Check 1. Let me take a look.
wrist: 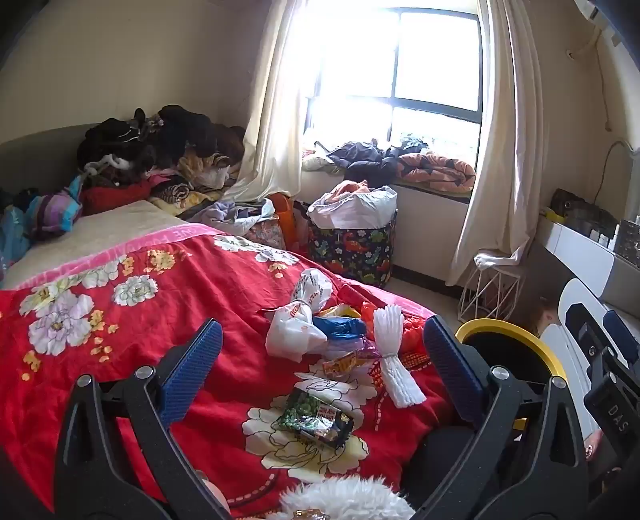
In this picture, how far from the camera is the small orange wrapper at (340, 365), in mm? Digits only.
292
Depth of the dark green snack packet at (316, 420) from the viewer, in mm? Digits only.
212
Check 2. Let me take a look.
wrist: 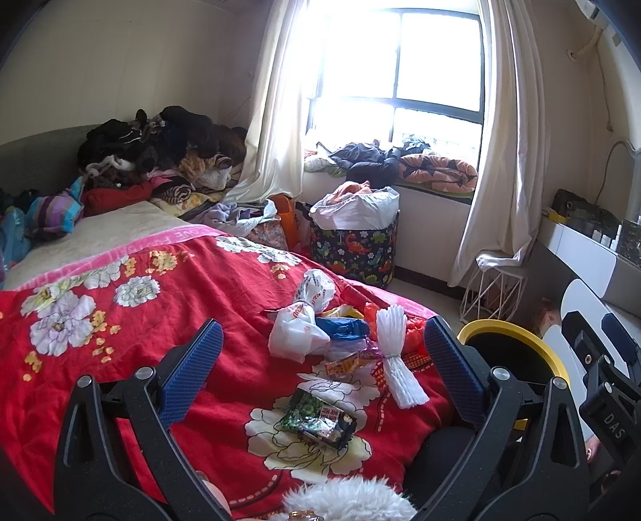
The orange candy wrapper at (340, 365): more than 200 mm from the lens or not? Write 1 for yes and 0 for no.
1
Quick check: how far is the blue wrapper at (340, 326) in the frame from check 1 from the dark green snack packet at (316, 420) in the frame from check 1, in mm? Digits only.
143
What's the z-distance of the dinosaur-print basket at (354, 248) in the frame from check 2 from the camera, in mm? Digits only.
1296
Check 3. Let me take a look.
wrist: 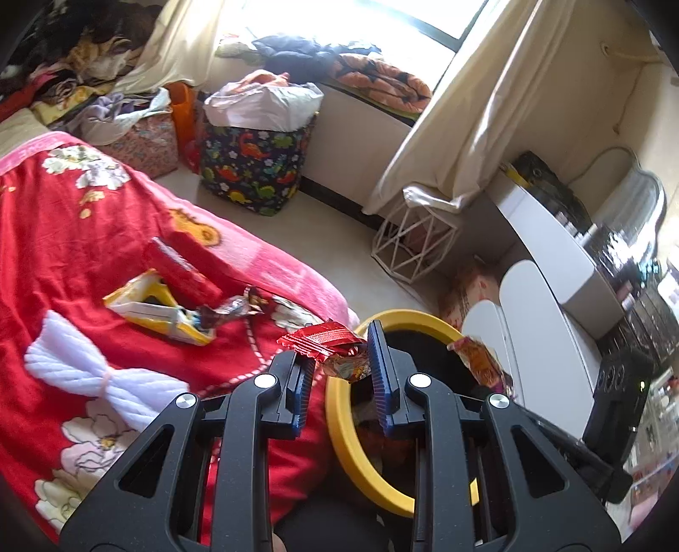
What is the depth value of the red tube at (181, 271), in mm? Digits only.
215
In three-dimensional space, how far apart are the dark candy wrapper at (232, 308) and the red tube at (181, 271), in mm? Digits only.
61
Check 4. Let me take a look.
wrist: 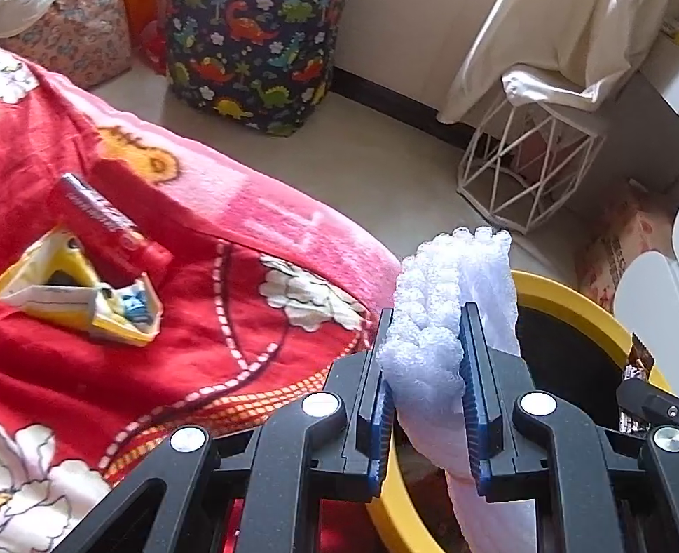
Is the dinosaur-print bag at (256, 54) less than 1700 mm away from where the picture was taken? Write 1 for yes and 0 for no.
1
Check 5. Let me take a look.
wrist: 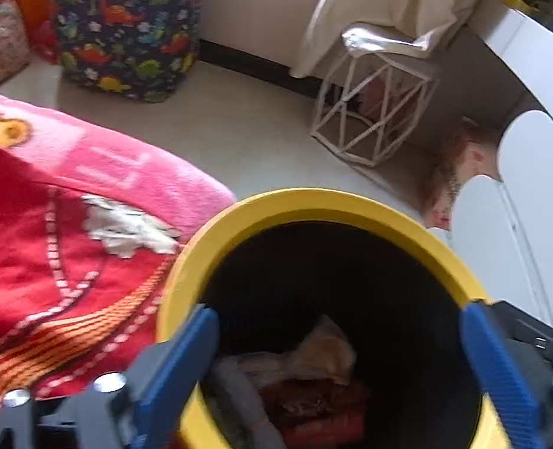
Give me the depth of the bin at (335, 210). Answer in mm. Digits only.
299
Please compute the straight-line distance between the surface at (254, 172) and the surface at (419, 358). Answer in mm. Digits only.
832
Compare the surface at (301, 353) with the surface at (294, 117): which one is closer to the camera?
surface at (301, 353)
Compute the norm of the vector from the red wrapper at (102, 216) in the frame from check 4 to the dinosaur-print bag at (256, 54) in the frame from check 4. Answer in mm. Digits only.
903
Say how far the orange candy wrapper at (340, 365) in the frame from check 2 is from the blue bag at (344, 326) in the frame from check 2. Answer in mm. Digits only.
58
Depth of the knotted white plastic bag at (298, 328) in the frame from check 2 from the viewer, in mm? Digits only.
275
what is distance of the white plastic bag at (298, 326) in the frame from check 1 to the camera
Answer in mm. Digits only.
276
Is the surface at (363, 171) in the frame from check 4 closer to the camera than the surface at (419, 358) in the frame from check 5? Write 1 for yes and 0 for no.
0
